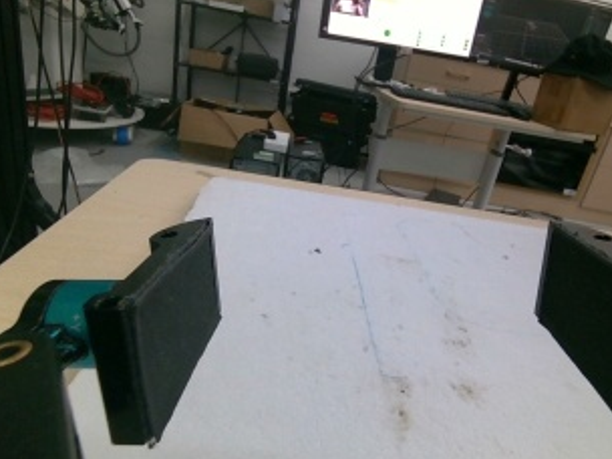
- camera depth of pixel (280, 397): 19.9 cm.
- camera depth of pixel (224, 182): 44.0 cm.
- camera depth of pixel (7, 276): 28.4 cm.
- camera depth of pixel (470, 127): 234.8 cm.
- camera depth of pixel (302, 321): 25.3 cm.
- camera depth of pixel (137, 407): 7.0 cm.
